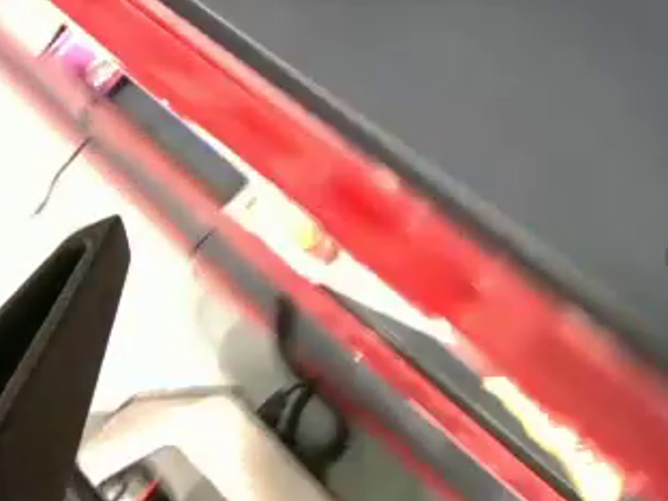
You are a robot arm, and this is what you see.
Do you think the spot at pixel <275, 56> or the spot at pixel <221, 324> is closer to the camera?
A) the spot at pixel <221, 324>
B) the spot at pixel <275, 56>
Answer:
B
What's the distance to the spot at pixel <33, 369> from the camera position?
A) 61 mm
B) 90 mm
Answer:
B
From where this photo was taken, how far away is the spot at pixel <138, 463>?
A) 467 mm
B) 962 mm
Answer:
B
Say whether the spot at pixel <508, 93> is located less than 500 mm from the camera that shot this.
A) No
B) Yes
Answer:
B
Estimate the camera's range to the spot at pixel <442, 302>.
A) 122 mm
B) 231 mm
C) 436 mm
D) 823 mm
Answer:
B
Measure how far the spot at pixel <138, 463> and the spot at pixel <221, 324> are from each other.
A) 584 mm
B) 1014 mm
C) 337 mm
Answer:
C
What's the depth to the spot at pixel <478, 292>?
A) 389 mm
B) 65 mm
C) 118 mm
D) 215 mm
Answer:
D
